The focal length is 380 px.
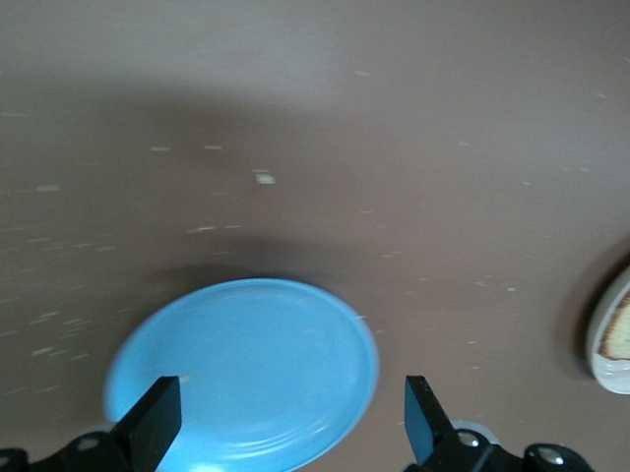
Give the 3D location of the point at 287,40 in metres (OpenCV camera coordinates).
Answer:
(-0.018, -0.120, 0.228)

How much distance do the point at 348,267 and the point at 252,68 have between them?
0.158m

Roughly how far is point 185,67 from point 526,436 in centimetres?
52.5

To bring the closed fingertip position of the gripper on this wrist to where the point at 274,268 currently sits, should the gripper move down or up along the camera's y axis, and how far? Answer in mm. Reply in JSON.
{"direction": "up", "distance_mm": 41}

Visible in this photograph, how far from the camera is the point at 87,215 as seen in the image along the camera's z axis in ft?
0.776

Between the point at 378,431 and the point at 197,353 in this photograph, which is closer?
the point at 197,353

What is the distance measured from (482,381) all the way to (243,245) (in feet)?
0.965

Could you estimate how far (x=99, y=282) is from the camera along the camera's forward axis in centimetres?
25.4

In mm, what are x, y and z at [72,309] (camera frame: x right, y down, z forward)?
(-167, 47, 256)

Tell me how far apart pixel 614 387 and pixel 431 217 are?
1.075 ft

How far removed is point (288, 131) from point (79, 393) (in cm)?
24.7

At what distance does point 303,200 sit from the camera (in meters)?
0.269

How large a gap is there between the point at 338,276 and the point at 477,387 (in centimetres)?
22.0

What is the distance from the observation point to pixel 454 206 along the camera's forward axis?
0.995ft

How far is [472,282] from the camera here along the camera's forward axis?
1.112 ft

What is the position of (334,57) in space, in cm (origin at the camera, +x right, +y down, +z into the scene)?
(1.0, -11.5, 23.8)

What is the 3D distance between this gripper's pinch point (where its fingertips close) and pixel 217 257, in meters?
0.131

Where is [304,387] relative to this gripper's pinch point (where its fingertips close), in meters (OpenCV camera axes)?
(-0.001, 0.064, 0.160)

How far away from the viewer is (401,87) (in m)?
0.256

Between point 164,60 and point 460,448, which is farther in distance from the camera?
point 164,60

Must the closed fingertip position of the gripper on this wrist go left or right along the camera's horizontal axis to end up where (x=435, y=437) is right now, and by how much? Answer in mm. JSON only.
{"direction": "right", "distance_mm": 45}

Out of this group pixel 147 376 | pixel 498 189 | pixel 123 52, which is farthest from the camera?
pixel 498 189

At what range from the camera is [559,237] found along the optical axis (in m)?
0.345

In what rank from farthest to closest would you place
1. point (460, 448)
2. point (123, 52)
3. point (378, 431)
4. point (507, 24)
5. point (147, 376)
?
point (378, 431)
point (147, 376)
point (507, 24)
point (123, 52)
point (460, 448)

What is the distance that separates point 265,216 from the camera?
266 mm

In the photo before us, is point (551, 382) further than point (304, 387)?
Yes

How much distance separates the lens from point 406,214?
29.5cm
